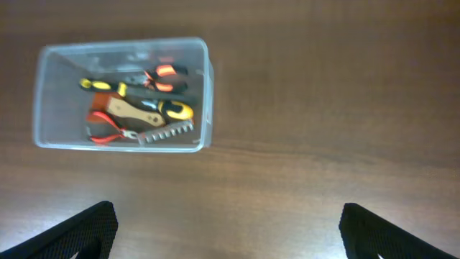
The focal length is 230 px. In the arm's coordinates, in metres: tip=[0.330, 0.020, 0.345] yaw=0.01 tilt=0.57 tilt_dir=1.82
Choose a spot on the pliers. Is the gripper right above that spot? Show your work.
Pliers: at (126, 134)
Spot straight below the gripper: (256, 169)
Error right in the picture ~ -0.266 m
Error up in the picture ~ 0.068 m
Picture right, in the arm's axes = (cos(yaw), sin(yaw)) = (cos(0.01), sin(0.01)) = (1.000, 0.010)
Picture up, in the arm's axes = (-sin(yaw), cos(yaw)) = (-0.010, 1.000)
Move = error right * picture right + error up * picture up = -0.266 * (1.000, 0.010) + 0.068 * (-0.010, 1.000) = (-0.267, 0.065) m
Target = tip + move = (0.330, 0.020) + (-0.267, 0.065) = (0.063, 0.085) m
Distance to move = sqrt((-0.267)**2 + 0.065**2) = 0.275 m
Lined up (within 0.02 m)? 0.275 >= 0.02, so no
